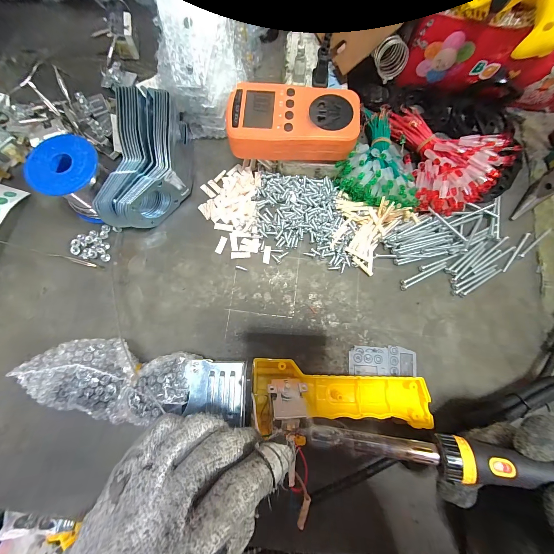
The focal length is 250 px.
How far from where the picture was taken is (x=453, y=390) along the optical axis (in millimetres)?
245

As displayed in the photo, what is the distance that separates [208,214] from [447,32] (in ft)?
1.039

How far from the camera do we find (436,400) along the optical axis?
0.793ft

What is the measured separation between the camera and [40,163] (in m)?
0.224

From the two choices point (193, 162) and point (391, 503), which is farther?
point (193, 162)

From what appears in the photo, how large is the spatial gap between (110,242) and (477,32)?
44.2cm

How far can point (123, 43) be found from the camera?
1.026ft

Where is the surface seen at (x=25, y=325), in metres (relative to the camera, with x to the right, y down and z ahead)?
(-0.258, 0.050, 0.253)

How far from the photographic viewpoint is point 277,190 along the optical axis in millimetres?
285

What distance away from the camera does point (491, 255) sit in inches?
10.87

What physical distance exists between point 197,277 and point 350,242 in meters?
0.174

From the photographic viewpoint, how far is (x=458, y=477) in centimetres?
15.1

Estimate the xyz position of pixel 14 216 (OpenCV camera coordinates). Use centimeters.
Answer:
(-28.9, -6.7, 27.0)

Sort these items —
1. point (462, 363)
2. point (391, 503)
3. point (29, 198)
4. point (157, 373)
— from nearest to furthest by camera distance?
point (157, 373) → point (391, 503) → point (462, 363) → point (29, 198)

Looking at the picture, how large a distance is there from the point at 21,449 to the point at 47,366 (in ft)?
0.428

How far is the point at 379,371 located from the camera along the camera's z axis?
0.814ft

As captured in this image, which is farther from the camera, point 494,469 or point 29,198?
point 29,198

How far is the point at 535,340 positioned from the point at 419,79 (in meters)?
0.324

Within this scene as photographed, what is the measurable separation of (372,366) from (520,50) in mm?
350

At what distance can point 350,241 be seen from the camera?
0.899 feet

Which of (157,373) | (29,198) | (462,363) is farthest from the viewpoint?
(29,198)

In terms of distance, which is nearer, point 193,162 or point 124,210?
point 124,210

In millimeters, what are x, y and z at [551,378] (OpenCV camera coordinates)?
(256, 95, 229)
